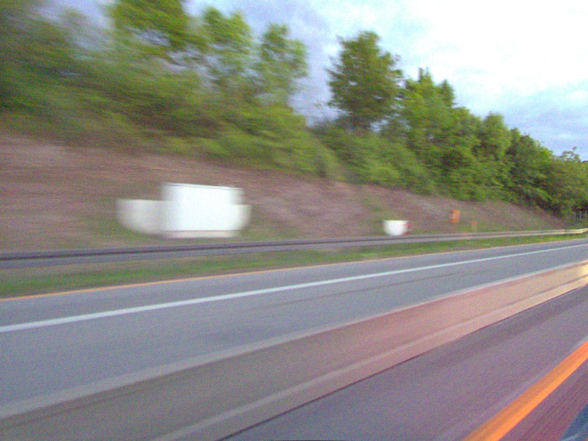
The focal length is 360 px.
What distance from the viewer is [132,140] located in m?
17.9

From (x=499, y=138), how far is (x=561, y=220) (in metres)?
14.1

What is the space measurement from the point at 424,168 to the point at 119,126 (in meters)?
22.7

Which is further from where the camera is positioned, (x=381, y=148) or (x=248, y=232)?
(x=381, y=148)

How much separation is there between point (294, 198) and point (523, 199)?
3371 centimetres

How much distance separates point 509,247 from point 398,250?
769 cm

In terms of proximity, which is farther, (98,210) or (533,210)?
(533,210)

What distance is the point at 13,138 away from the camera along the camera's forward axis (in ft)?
50.2

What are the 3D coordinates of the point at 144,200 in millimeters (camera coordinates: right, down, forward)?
(-5706, -756, 14298)

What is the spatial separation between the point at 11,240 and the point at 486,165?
34666mm

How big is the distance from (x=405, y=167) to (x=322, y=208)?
12.3 metres

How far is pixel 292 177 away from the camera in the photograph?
21873 mm

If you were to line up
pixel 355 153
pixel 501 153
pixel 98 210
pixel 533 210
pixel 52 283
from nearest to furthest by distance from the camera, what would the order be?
pixel 52 283 < pixel 98 210 < pixel 355 153 < pixel 501 153 < pixel 533 210

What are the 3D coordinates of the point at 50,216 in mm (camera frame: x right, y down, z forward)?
(-7773, -136, 12051)

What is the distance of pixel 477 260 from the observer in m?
12.8

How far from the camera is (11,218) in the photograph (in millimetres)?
11396

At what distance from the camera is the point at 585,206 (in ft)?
154

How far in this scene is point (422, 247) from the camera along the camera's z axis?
51.3 feet

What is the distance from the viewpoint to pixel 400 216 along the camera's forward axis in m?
23.5

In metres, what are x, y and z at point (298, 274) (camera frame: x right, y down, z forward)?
(0.12, 1.34, 9.41)

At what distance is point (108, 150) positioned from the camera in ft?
55.9

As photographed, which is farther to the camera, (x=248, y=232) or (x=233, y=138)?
(x=233, y=138)

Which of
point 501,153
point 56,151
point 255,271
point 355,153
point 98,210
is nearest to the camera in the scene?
point 255,271
